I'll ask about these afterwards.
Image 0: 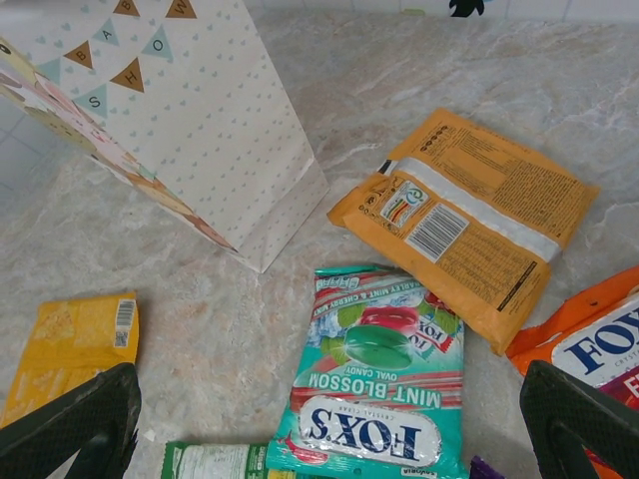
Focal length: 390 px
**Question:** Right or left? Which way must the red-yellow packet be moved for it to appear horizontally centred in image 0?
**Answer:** Right.

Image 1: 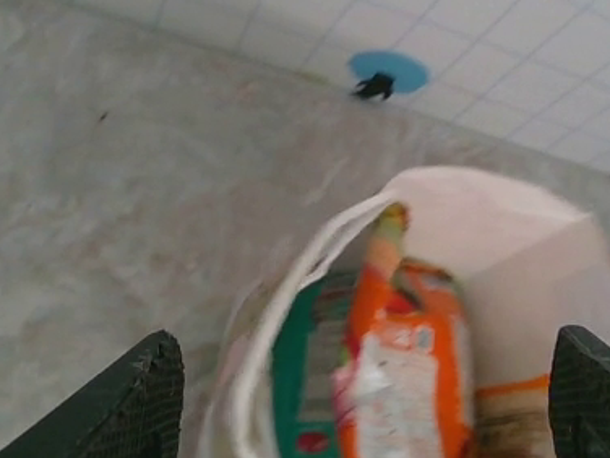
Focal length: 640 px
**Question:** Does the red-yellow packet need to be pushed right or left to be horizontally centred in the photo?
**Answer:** Left.

